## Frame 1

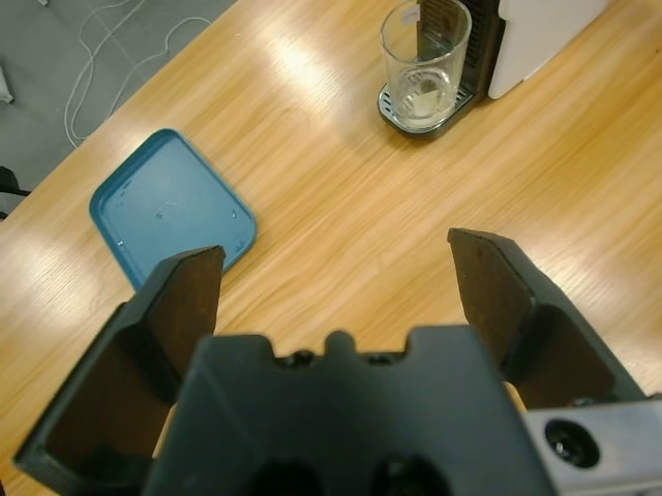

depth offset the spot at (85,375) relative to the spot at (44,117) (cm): -170
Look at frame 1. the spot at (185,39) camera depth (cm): 161
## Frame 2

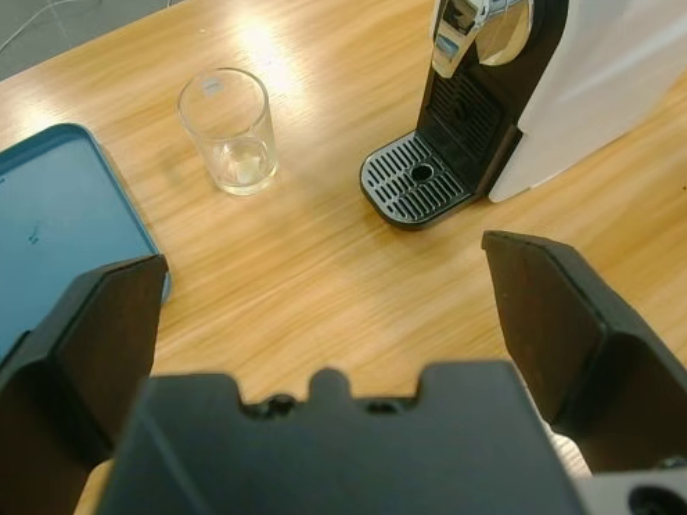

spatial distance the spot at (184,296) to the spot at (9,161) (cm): 24
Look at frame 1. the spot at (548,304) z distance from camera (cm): 7
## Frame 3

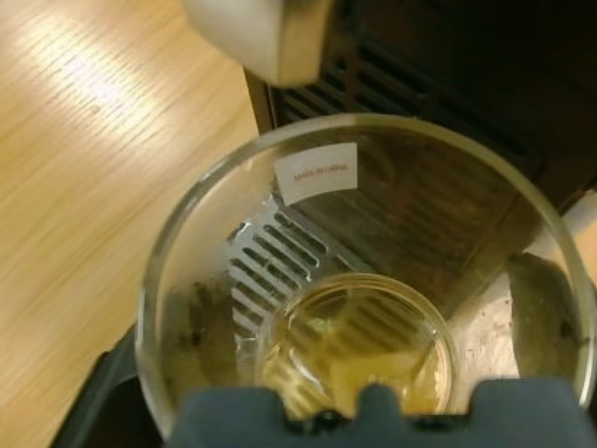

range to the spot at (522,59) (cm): 7
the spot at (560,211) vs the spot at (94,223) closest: spot at (560,211)
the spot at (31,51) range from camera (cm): 25
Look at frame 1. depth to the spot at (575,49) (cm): 33
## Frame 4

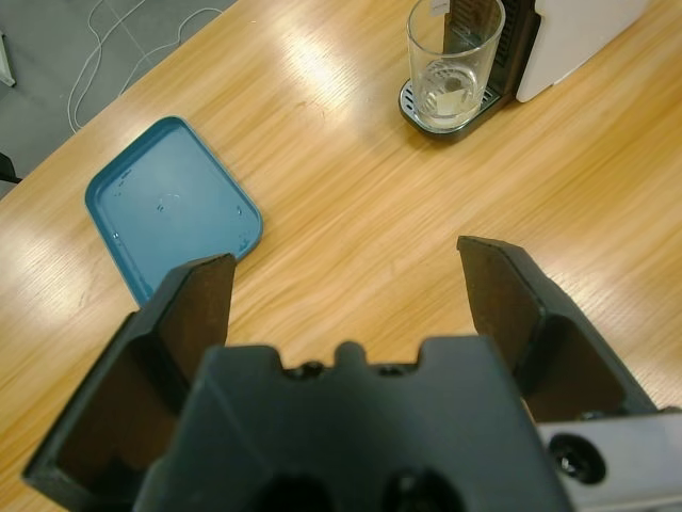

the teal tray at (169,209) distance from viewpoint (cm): 39
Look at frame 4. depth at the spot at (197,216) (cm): 38
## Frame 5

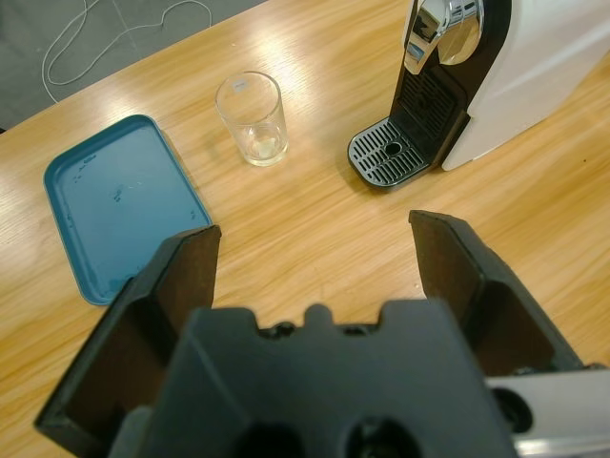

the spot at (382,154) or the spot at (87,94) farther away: spot at (87,94)
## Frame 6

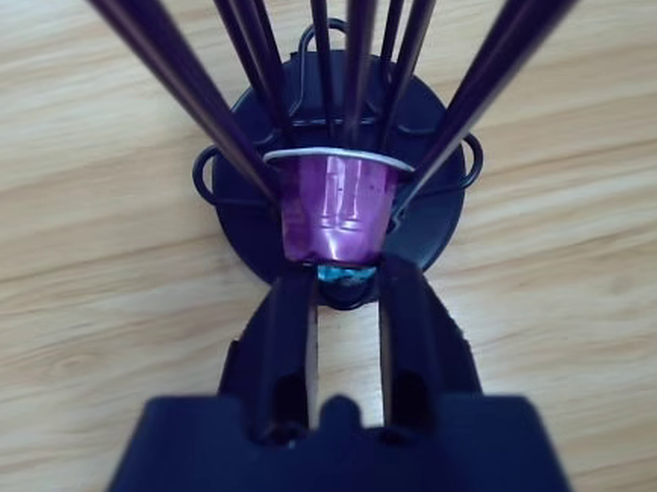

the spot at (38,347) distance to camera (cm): 20
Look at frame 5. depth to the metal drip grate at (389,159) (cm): 34
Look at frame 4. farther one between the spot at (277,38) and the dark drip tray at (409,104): spot at (277,38)
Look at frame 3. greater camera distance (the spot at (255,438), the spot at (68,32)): spot at (68,32)
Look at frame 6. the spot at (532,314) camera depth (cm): 20
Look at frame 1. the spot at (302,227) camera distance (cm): 35
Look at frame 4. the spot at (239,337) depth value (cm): 33
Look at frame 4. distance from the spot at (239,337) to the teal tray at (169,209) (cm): 19
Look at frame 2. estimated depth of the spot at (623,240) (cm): 37
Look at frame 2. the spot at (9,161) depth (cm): 40
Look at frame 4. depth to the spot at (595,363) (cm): 6
